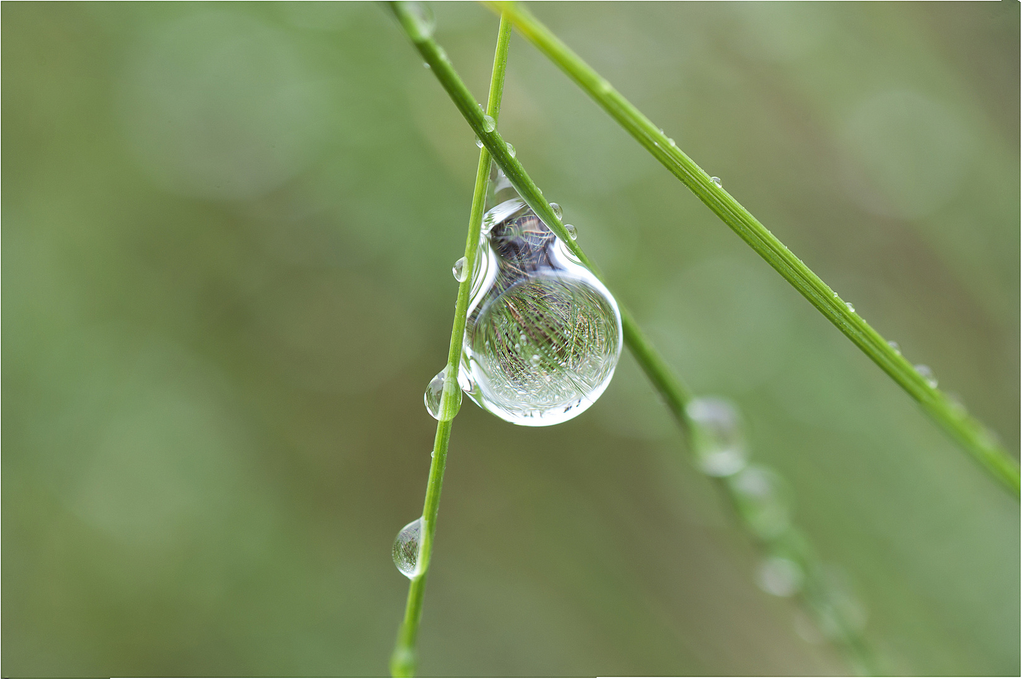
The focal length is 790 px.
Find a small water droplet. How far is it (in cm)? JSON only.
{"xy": [717, 436], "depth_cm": 2.3}
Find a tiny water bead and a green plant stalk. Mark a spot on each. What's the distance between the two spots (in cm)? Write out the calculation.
Tiny water bead: at (534, 320), depth ~ 2.2 cm
Green plant stalk: at (549, 217), depth ~ 1.7 cm
Gap across the image ~ 0.2 cm
Depth gap = 2.2 - 1.7 = 0.5 cm
Total distance = sqrt(gap across the image**2 + depth gap**2) = sqrt(0.2**2 + 0.5**2) = 0.5 cm
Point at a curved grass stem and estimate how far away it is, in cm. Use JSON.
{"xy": [451, 371], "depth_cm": 1.8}
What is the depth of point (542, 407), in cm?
2.3
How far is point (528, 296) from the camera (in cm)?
2.2
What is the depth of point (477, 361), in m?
0.022
